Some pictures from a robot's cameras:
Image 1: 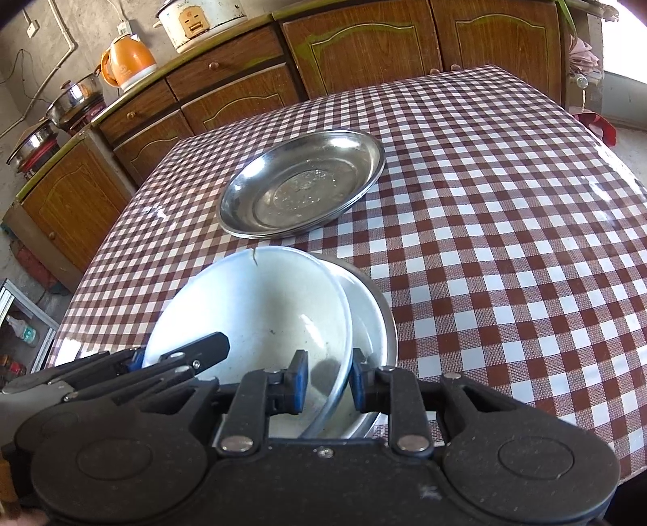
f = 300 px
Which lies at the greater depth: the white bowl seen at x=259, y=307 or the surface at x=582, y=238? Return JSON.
{"estimate": "surface at x=582, y=238"}
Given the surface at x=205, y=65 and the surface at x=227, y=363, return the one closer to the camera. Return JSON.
{"estimate": "surface at x=227, y=363"}
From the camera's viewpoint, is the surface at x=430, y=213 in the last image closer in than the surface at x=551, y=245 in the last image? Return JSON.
{"estimate": false}
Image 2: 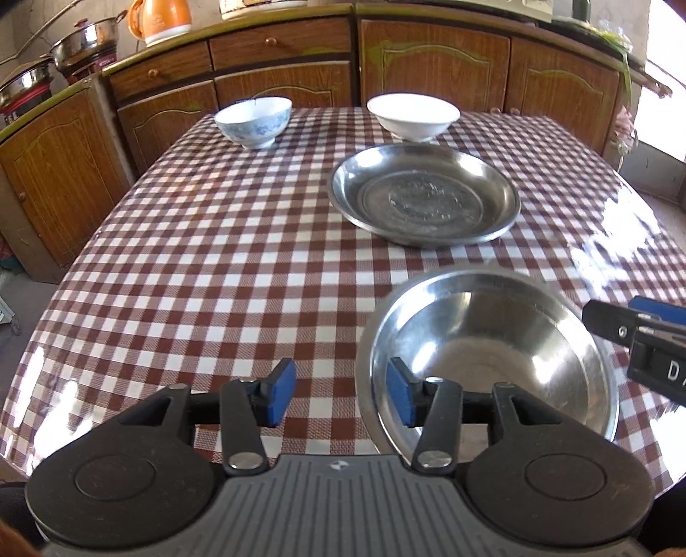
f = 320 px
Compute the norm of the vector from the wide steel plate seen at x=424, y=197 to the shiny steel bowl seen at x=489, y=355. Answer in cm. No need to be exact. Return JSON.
{"estimate_cm": 21}
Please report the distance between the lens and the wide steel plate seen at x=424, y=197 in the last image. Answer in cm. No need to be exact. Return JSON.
{"estimate_cm": 35}
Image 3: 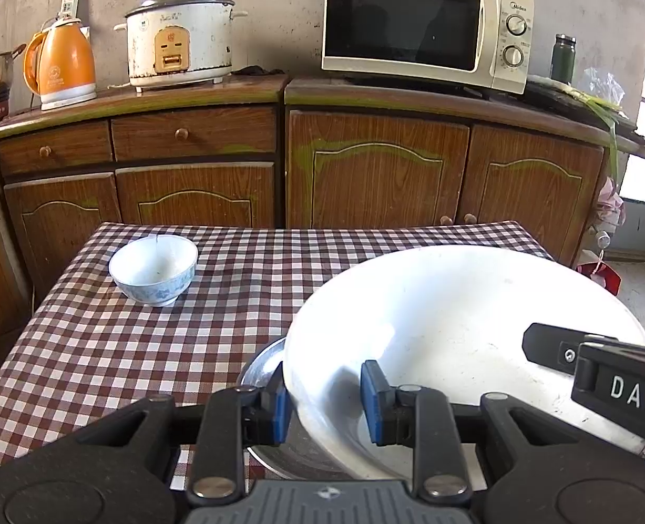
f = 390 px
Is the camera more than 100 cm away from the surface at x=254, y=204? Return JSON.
{"estimate": false}
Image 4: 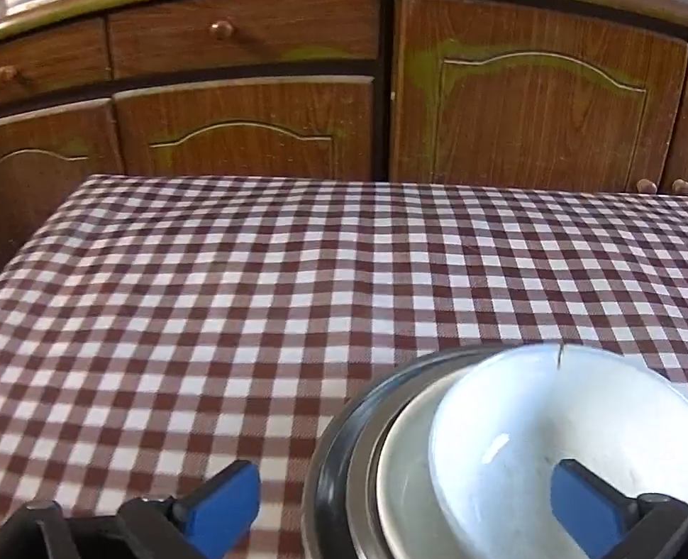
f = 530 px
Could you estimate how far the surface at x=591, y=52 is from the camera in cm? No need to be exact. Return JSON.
{"estimate_cm": 55}
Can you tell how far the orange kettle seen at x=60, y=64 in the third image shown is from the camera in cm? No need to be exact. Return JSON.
{"estimate_cm": 73}
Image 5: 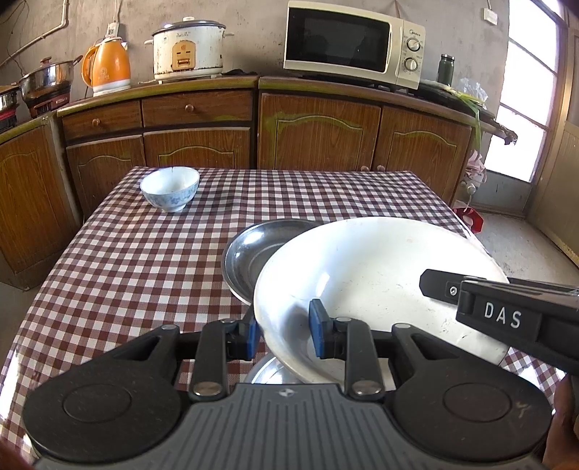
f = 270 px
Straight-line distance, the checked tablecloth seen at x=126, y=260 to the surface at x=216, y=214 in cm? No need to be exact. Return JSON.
{"estimate_cm": 20}
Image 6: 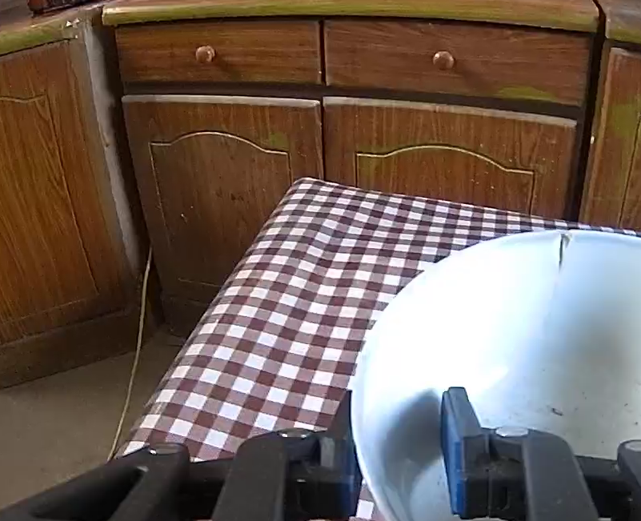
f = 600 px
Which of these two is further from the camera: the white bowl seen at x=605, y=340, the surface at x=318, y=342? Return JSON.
{"estimate": "surface at x=318, y=342"}
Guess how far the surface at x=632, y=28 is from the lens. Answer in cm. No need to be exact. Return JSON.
{"estimate_cm": 62}
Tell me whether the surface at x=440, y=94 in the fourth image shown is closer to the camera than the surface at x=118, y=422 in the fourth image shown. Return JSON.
{"estimate": false}
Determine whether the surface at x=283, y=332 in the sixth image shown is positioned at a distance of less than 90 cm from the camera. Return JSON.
{"estimate": true}
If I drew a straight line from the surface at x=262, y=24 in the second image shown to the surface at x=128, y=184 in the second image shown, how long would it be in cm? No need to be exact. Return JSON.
{"estimate_cm": 70}
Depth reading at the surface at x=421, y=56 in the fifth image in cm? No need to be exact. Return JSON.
{"estimate_cm": 65}
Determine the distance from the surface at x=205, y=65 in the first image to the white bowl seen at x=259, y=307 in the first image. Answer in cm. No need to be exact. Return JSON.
{"estimate_cm": 82}
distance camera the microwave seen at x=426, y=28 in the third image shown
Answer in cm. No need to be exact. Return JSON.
{"estimate_cm": 69}
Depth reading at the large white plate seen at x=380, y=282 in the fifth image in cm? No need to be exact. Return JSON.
{"estimate_cm": 19}
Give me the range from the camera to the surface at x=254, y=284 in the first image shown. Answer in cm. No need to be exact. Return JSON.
{"estimate_cm": 17}
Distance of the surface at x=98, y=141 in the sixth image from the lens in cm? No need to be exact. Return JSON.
{"estimate_cm": 97}
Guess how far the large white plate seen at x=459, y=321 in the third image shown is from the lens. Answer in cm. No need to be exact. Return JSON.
{"estimate_cm": 19}
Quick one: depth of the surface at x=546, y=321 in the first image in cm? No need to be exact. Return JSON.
{"estimate_cm": 17}
